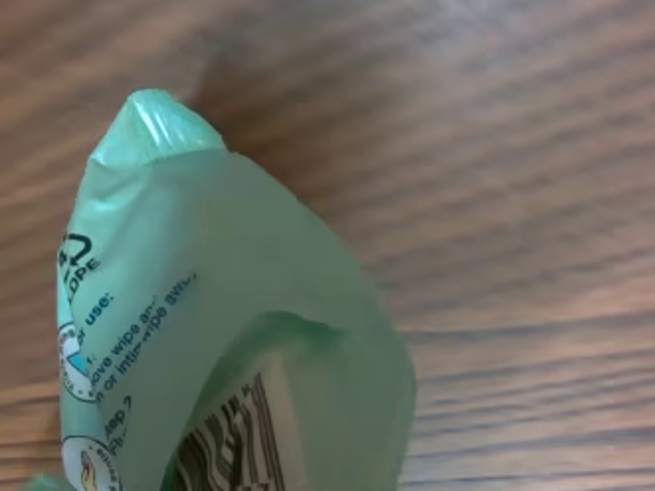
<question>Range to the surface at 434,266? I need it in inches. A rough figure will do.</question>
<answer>6 inches</answer>
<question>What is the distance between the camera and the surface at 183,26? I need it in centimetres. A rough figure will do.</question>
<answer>15 centimetres</answer>
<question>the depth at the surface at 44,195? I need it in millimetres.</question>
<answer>158 millimetres</answer>
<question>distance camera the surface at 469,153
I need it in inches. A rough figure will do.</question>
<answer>6 inches</answer>
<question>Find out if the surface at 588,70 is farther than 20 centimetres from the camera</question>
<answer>no</answer>
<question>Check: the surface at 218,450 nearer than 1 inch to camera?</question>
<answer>no</answer>
